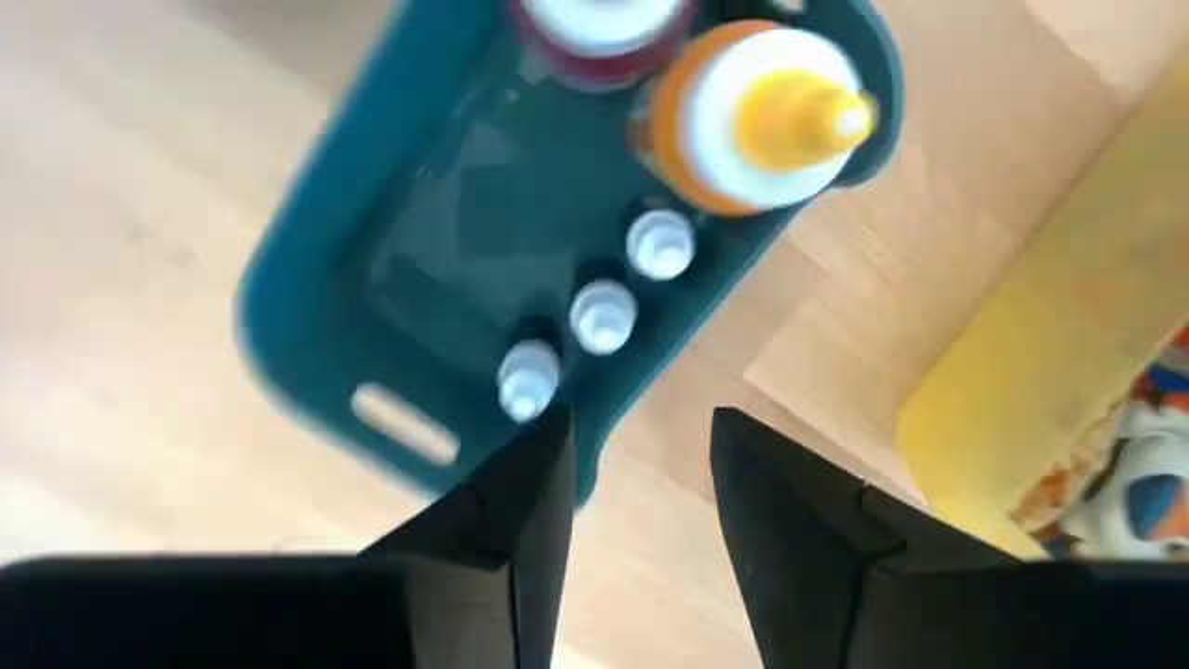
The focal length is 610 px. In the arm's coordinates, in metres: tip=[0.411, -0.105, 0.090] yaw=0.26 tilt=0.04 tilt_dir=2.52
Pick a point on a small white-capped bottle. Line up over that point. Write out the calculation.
Small white-capped bottle: pixel (662, 244)
Where the gripper would land: (636, 327)
Gap right in the image ≈ 0.005 m
Gap up in the image ≈ 0.024 m
Image right, in the arm's axes = (cos(yaw), sin(yaw)) = (cos(0.26), sin(0.26)) = (0.966, 0.257)
Image up, in the arm's axes = (-sin(yaw), cos(yaw)) = (-0.257, 0.966)
Move = gap right × image right + gap up × image up = 0.005 × (0.966, 0.257) + 0.024 × (-0.257, 0.966) = (-0.001, 0.024) m
New position = tip + move = (0.411, -0.105) + (-0.001, 0.024) = (0.410, -0.081) m
Distance to move = √((-0.001)² + 0.024²) = 0.024 m
Lined up already (within 0.02 m)? 0.024 ≥ 0.02, so no
